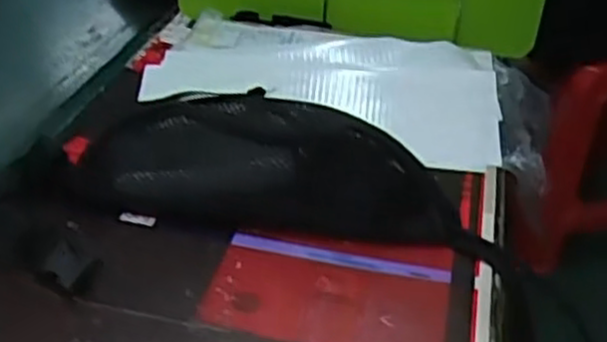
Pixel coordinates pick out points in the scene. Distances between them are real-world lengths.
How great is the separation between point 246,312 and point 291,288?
3.7 cm

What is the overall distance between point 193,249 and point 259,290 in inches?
2.75

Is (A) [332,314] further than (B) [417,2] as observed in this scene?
No

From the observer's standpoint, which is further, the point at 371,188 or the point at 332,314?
the point at 371,188

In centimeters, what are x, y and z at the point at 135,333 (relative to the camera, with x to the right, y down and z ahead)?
(-10.7, 10.3, 49.5)

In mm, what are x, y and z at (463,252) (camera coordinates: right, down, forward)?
(118, 60, 562)

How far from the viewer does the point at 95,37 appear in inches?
36.52

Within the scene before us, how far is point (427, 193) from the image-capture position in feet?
1.92

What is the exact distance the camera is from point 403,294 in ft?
1.73

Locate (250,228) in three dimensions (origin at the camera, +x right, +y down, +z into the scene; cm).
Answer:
(-4.0, 4.3, 58.4)

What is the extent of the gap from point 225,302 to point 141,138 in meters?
0.18

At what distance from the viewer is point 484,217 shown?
1.976 feet

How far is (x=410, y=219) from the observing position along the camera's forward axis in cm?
57.5

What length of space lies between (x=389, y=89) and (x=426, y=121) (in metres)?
0.05

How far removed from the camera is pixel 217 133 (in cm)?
60.2

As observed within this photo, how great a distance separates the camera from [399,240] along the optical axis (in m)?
0.57

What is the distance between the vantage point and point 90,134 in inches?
26.80

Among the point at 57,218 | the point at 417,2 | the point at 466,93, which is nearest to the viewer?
the point at 57,218

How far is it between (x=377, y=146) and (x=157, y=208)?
17.6 centimetres

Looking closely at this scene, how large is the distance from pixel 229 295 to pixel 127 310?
0.222 feet

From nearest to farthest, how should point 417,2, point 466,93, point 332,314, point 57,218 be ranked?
point 332,314, point 57,218, point 466,93, point 417,2

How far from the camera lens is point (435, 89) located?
712 mm

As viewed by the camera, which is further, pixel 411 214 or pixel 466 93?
pixel 466 93
